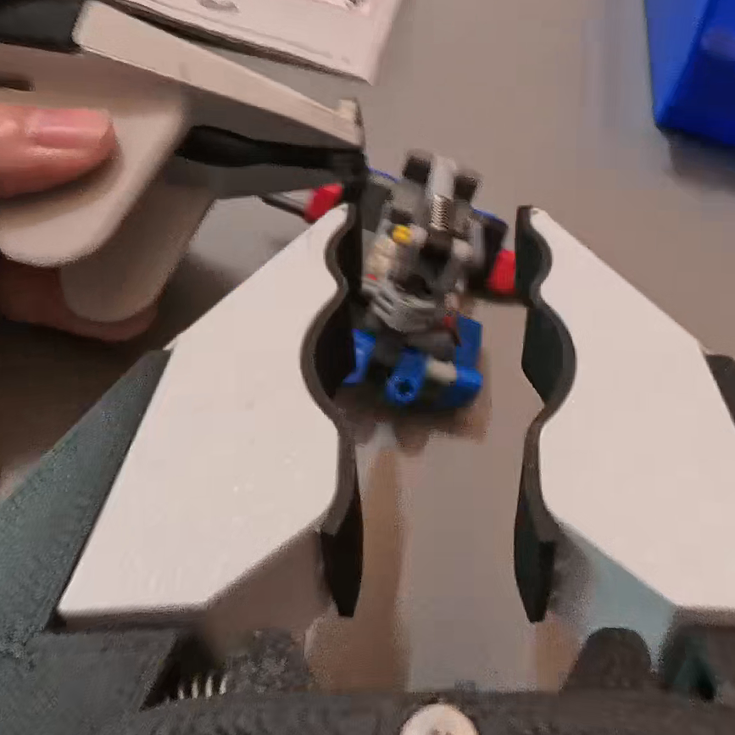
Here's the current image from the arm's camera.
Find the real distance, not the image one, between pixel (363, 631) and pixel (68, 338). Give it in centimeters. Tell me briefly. Taking depth into account, pixel (363, 631) and pixel (68, 338) are 11.7cm apart.
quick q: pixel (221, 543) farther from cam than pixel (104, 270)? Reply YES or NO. NO
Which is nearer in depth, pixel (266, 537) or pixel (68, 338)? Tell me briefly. Of pixel (266, 537) and pixel (68, 338), the camera is closer to pixel (266, 537).
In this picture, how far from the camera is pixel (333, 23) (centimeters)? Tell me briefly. Pixel (333, 23) is at a depth of 29.2cm.
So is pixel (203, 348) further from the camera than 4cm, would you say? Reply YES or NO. YES
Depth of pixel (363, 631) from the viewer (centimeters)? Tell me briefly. The z-distance from the camera to pixel (363, 631) is 17.9cm.
